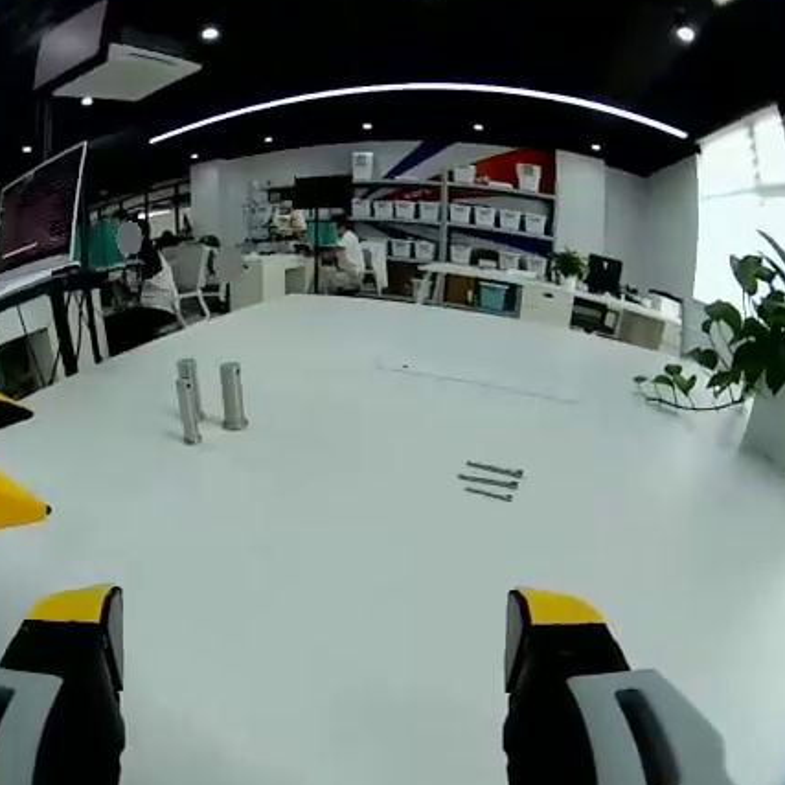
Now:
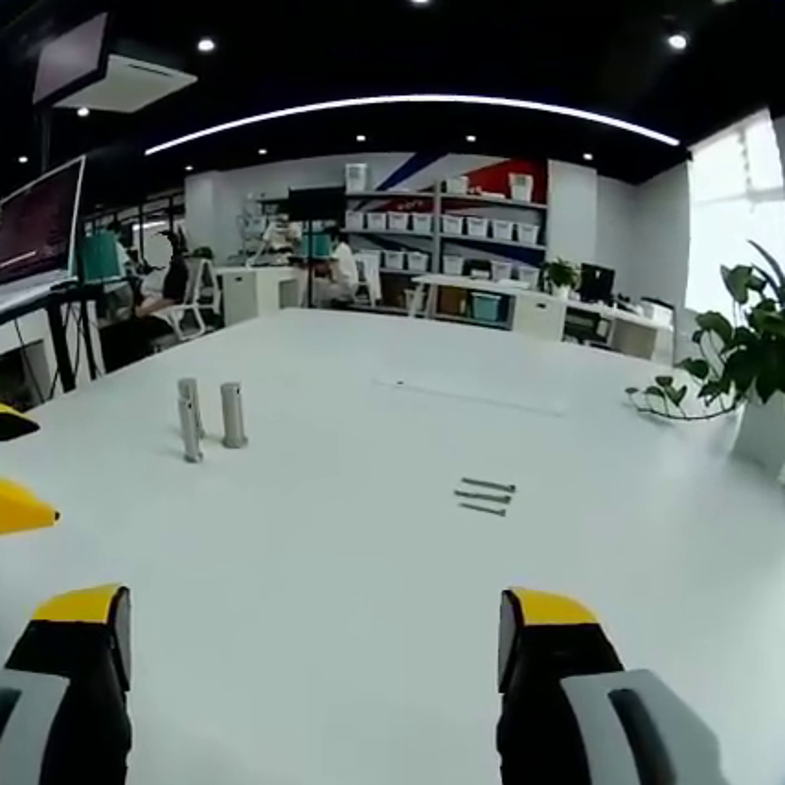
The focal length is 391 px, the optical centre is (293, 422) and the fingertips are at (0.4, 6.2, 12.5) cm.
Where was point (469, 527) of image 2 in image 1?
[474, 514]
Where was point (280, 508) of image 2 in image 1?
[279, 491]
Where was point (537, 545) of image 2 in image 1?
[545, 532]
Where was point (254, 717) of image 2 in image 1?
[250, 711]
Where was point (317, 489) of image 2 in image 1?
[317, 472]
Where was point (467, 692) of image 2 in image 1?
[472, 684]
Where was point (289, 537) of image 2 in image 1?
[288, 521]
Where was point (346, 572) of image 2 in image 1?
[345, 558]
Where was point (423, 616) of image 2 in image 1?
[425, 605]
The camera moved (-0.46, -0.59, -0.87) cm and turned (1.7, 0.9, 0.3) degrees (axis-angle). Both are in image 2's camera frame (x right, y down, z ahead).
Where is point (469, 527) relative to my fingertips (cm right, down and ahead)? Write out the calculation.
In image 1: (474, 514)
Lens distortion: too large to triangulate
Depth by eye ≈ 26.7 cm
Right of the camera ≈ 13.3 cm
Down from the camera ≈ 8.0 cm
Offset = (right, down, depth) - fingertips = (13.3, 8.0, 26.7) - (0.4, 6.2, 12.5) = (12.9, 1.8, 14.2) cm
Between the fingers? no
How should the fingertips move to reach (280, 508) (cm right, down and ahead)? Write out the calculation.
In image 1: (279, 491)
Lens distortion: small
Corrected for the turn = (279, 491) rotated by (-1.7, -0.9, -0.3) degrees = (273, 503)
Disparity in x = 273 - 280 = -7 px, too small to triangulate
Depth by eye ≈ 30.1 cm
Right of the camera = (x - centre x) · depth / focal length = (280 - 293) · 30.1 / 391 = -1.0 cm
Down from the camera = (y - centre y) · depth / focal length = (508 - 422) · 30.1 / 391 = 6.6 cm
Offset = (right, down, depth) - fingertips = (-1.0, 6.6, 30.1) - (0.4, 6.2, 12.5) = (-1.4, 0.4, 17.6) cm
Between the fingers? no
